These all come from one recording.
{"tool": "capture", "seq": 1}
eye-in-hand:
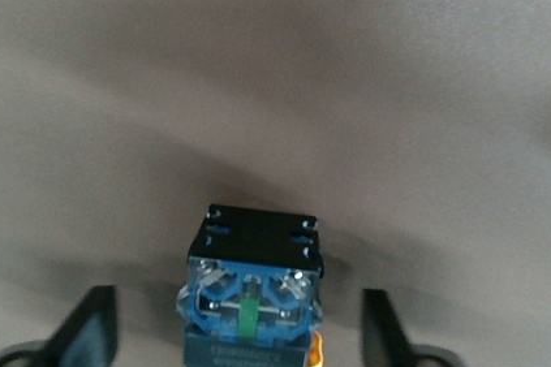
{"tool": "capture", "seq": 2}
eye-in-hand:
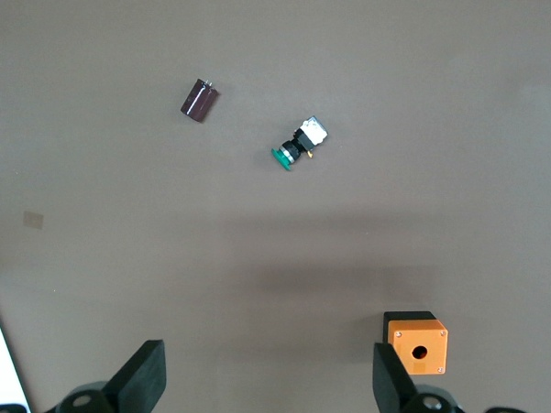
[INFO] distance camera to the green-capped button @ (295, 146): 49.4 cm
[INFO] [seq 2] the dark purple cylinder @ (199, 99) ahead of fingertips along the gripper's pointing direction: 34.3 cm
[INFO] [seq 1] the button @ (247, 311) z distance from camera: 12.7 cm
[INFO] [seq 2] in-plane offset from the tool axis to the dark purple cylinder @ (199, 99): left 11.7 cm / up 18.8 cm
